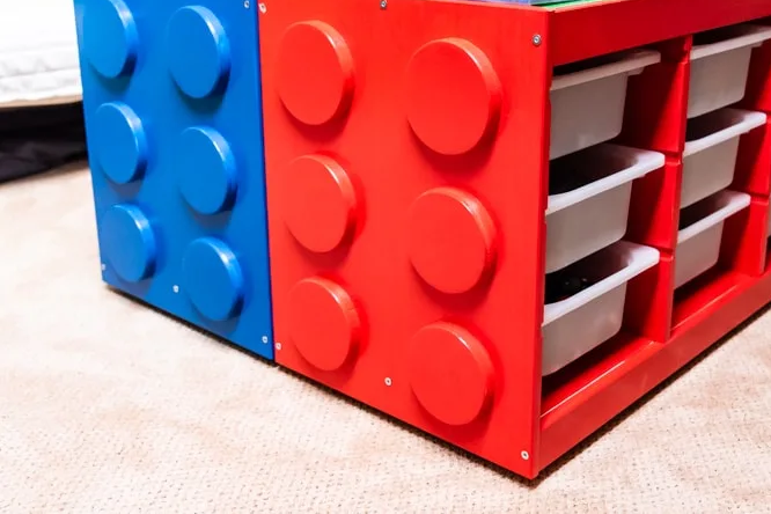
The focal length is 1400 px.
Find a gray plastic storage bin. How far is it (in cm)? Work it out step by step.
Position in the image: (592, 302)
Endpoints: (542, 371), (636, 244)
Span in the image = √((636 - 542)² + (371 - 244)²) = 158 px
Actual span ≈ 25.0 cm
Depth = focal length × actual span / span in the image = 1400 × 25.0 / 158 = 221.5 cm
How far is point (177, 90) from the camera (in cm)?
243.9
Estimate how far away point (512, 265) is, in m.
2.022
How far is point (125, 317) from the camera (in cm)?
263.2
